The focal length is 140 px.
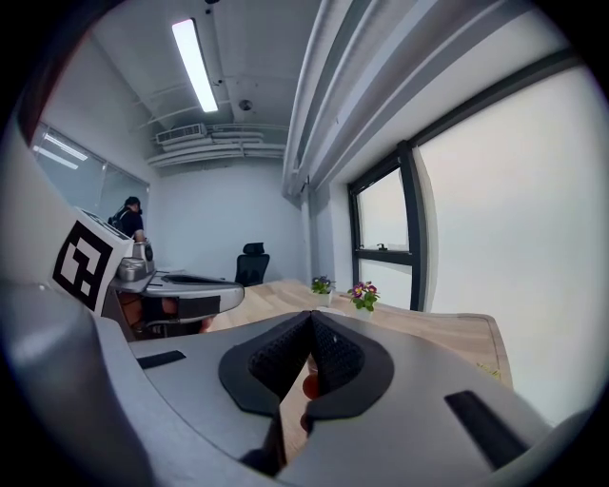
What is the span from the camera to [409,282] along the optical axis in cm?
99.8

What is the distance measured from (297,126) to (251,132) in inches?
68.98

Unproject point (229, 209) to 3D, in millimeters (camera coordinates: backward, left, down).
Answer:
(-2458, 1518, -607)

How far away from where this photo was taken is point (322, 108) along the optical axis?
81.8 cm

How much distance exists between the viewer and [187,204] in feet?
7.378

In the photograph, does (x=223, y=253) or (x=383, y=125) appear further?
(x=223, y=253)

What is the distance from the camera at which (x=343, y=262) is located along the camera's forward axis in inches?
68.41

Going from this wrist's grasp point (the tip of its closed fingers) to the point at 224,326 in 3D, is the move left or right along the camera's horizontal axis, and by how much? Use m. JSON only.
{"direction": "left", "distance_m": 0.346}

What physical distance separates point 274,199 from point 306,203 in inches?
29.14

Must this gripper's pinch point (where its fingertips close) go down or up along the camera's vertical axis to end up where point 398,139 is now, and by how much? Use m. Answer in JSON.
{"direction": "up", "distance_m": 0.822}

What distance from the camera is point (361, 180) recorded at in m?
1.523

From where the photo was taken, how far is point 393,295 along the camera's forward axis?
1188mm

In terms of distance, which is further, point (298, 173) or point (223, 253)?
point (223, 253)

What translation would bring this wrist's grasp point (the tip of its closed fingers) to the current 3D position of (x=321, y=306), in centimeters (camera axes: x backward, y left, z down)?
(-56.6, -5.8, 26.6)

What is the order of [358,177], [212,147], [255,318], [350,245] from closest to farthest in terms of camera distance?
[255,318]
[358,177]
[350,245]
[212,147]

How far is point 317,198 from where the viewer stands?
2.299 meters

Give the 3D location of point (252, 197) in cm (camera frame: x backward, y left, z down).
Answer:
(-257.1, 110.9, -85.5)

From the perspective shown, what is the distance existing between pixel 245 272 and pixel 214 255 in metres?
0.989

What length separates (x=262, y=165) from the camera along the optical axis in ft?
8.628

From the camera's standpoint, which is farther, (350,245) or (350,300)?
(350,245)

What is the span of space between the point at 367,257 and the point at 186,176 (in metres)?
3.576

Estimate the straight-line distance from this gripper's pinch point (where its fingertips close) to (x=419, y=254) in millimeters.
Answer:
1056

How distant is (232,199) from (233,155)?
82.7 cm

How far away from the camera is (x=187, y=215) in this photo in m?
2.245

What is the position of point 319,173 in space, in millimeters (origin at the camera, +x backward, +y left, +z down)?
(-1915, -120, -968)

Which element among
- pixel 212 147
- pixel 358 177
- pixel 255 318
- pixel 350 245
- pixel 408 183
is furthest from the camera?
pixel 212 147

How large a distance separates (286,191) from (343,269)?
174.3cm
